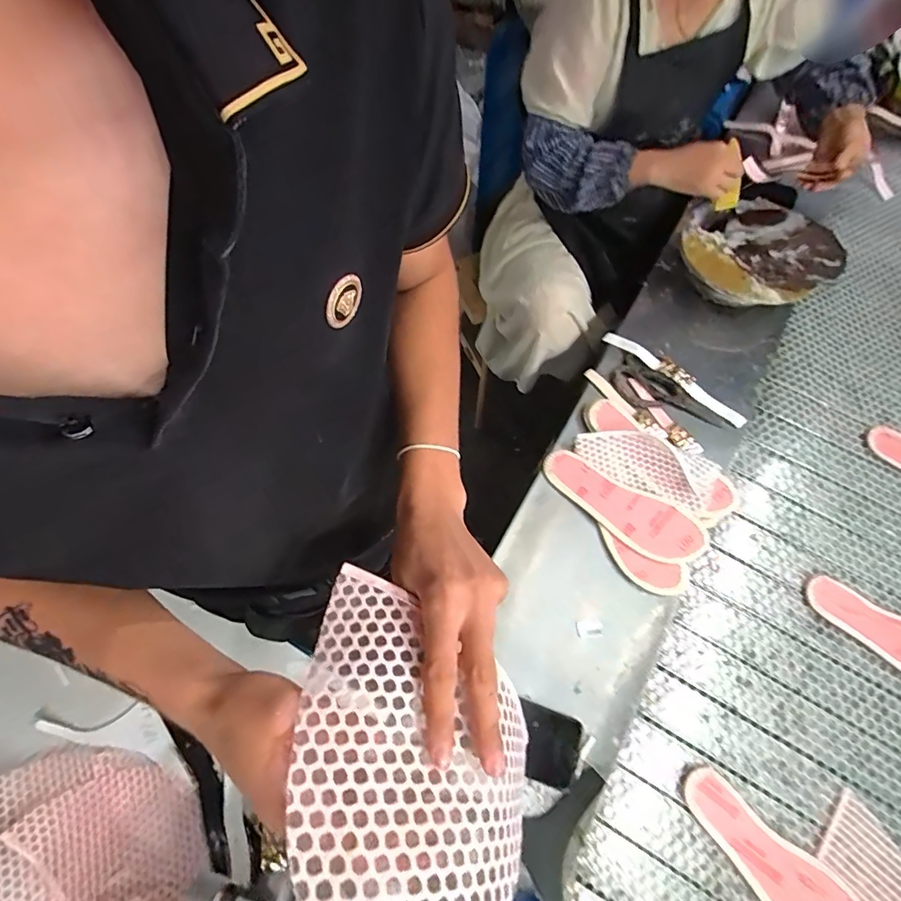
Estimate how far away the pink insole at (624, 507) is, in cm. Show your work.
Opposite edges: (542, 469), (702, 552)
Actual size ≈ 26.4 cm
Size in pixels = √((702 − 542)² + (552 − 469)²) = 180 px
Focal length ≈ 460 px
Depth = focal length × actual size / size in pixels = 460 × 26.4 / 180 = 67.5 cm
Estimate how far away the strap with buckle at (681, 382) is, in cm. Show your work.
Opposite edges: (609, 333), (746, 423)
Actual size ≈ 27.1 cm
Size in pixels = √((746 − 609)² + (423 − 333)²) = 164 px
Depth = focal length × actual size / size in pixels = 460 × 27.1 / 164 = 76.0 cm
